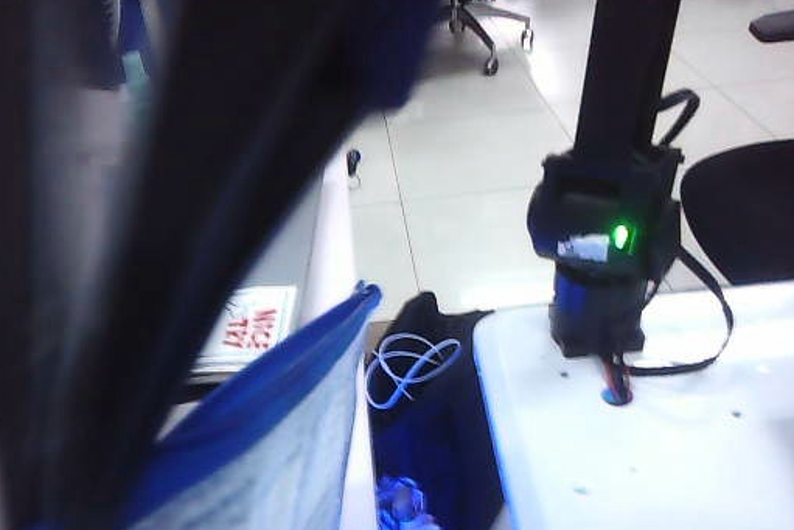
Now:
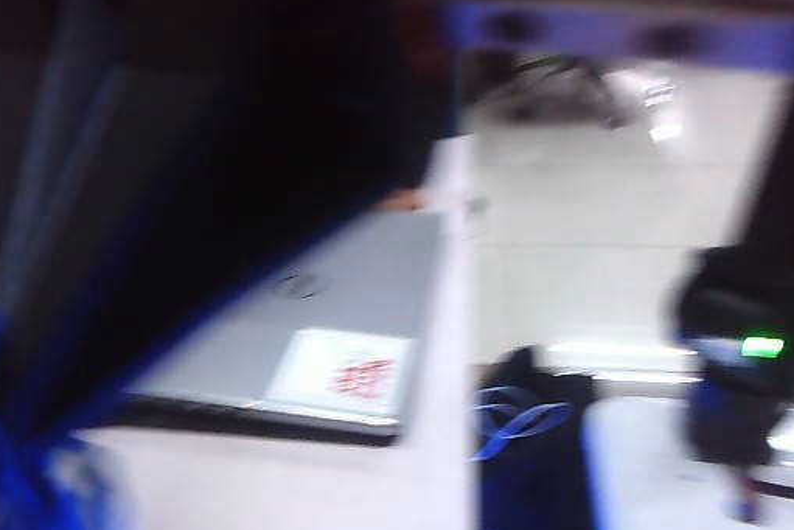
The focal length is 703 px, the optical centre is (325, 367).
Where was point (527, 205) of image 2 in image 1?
[414, 162]
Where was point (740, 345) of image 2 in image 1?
[589, 242]
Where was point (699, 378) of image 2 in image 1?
[565, 281]
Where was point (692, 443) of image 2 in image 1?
[563, 345]
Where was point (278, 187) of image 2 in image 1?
moved
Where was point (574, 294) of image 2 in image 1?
[467, 242]
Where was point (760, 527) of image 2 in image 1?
[631, 407]
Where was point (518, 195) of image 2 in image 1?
[404, 152]
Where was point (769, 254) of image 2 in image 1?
[604, 150]
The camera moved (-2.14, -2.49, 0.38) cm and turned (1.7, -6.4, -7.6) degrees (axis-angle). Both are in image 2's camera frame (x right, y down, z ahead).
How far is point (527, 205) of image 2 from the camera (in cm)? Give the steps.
Same point in image 1: (414, 162)
Lens distortion: small
Without the rotation = (414, 162) rotated by (-1.7, 6.4, 7.6) degrees = (520, 199)
Shift in x = 520 − 527 = -7 px, too small to triangulate
Estimated depth ≈ 252.6 cm
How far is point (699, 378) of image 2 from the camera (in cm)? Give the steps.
Same point in image 1: (565, 281)
Lens distortion: small
Without the rotation = (565, 281) rotated by (-1.7, 6.4, 7.6) degrees = (664, 338)
Shift in y = 338 − 378 = -40 px
Pixels from centre = 338 − 367 = -29 px
Depth = (focal length × move down − pixels from centre × move ahead) ÷ shift = (703 × (-2.49) − (-29) × 0.38) ÷ (-40) = (-1750.47 − (-11.02)) ÷ (-40) = -1739.45 ÷ (-40) = 43.5 cm
